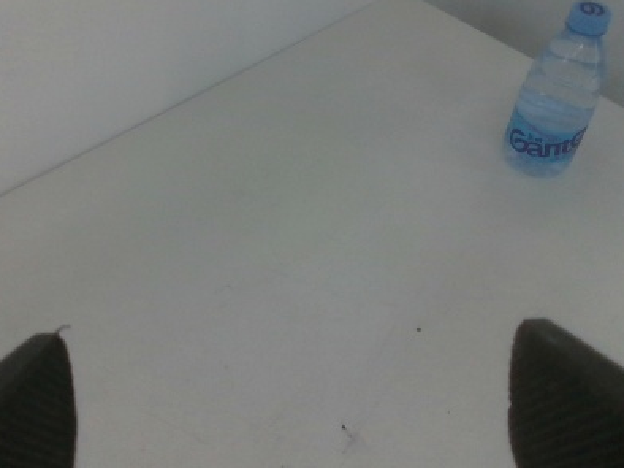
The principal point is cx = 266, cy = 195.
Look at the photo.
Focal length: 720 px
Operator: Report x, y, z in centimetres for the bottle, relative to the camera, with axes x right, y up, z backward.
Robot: 24.1, 8.2, -59.8
